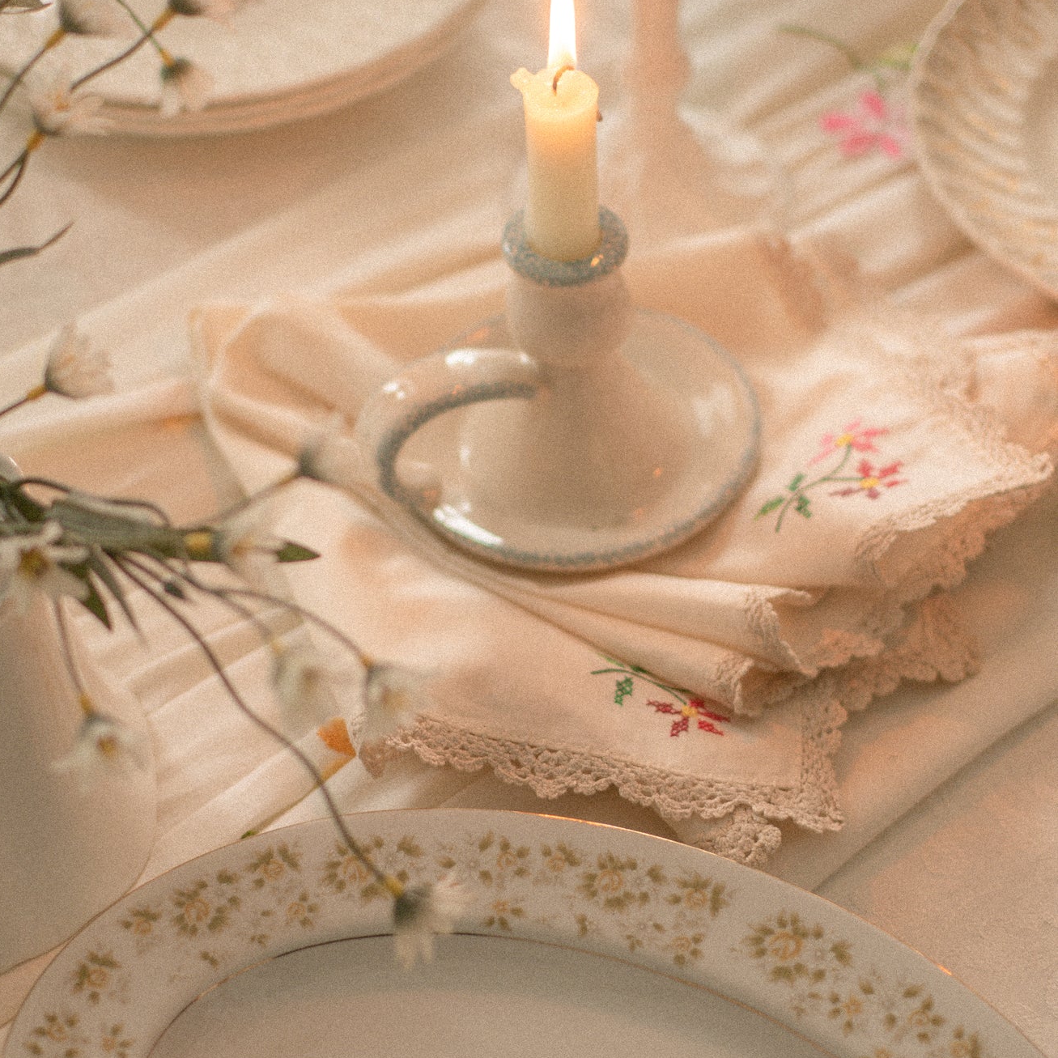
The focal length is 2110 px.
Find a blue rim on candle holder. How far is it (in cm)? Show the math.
Position in the image: (567, 422)
Opposite edges: (360, 439), (757, 405)
Apparent span = √((757 − 360)² + (439 − 405)²) = 398 px
Physical span ≈ 12.1 cm
Distance = focal length × physical span / apparent span = 2110 × 12.1 / 398 = 64.1 cm
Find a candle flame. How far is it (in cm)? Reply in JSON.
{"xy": [562, 19], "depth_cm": 59.9}
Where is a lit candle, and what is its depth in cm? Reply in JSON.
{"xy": [562, 142], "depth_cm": 59.1}
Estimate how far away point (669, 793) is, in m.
0.588
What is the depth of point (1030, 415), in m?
0.650
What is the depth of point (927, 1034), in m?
0.520
